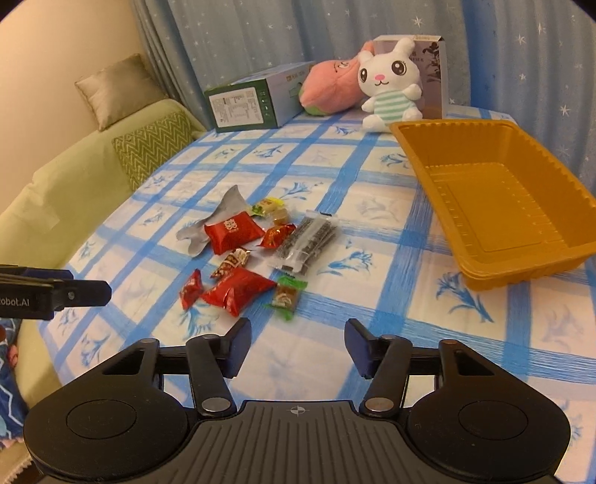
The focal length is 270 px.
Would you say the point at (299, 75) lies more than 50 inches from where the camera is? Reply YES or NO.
NO

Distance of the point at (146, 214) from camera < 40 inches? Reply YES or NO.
YES

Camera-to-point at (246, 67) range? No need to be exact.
39 inches

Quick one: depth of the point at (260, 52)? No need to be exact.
34 inches

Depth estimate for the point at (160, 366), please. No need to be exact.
3 inches

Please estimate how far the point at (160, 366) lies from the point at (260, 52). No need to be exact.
45 inches

